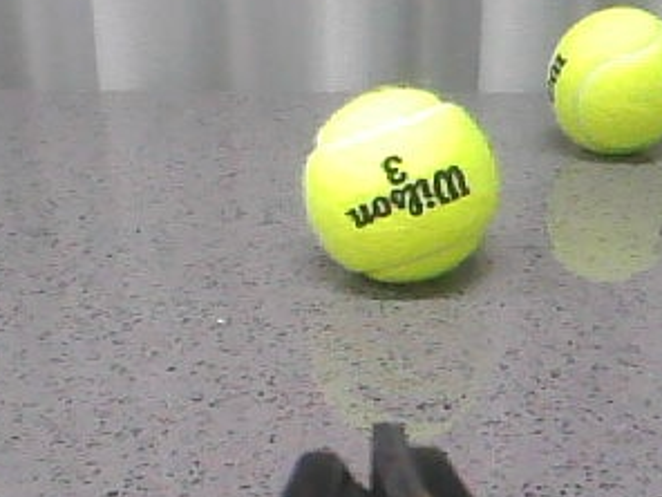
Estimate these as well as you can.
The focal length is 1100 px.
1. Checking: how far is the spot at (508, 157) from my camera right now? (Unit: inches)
20.9 inches
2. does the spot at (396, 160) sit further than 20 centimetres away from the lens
yes
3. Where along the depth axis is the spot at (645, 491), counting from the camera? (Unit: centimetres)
26.7 centimetres
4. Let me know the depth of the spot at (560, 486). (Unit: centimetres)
27.0 centimetres
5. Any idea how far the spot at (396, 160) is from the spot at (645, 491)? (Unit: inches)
5.4 inches
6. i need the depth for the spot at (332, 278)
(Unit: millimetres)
393 millimetres
